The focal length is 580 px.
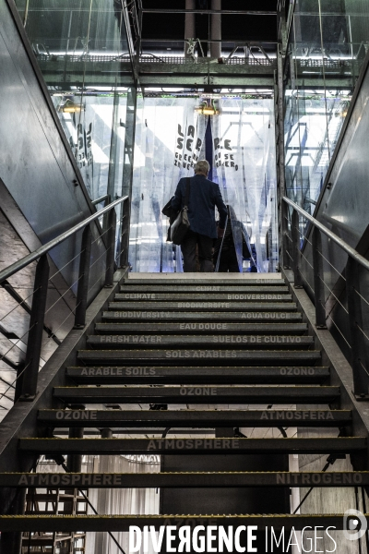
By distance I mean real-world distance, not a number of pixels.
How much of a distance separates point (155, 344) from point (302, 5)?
441 cm

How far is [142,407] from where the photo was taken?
652 centimetres

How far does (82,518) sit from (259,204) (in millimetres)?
7079

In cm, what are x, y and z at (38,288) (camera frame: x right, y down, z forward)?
(-79, 6, 317)

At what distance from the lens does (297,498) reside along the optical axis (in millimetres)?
10000

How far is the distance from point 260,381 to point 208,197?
354cm

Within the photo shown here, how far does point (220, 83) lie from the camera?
8.52 metres

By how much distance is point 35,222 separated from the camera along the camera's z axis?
353cm

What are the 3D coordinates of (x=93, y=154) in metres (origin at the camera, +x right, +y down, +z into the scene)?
(-0.86, -1.15, 5.51)

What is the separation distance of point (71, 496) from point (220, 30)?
8.91m

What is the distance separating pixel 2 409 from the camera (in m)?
8.56

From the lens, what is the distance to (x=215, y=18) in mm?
11641

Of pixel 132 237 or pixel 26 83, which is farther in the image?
pixel 132 237

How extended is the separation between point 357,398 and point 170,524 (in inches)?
50.0

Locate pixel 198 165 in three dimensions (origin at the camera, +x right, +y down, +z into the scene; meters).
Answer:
(0.17, -1.31, 6.89)

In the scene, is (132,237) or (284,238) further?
(132,237)

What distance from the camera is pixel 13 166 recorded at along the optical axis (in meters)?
3.12

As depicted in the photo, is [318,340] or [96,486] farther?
[318,340]

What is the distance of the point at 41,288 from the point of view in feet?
10.4

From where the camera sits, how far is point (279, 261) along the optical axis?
25.6 ft

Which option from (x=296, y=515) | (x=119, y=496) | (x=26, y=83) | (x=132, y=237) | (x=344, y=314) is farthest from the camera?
(x=119, y=496)

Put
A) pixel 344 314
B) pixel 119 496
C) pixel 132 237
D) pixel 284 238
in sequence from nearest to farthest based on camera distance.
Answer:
1. pixel 344 314
2. pixel 284 238
3. pixel 132 237
4. pixel 119 496

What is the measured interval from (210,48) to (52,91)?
7.73 meters
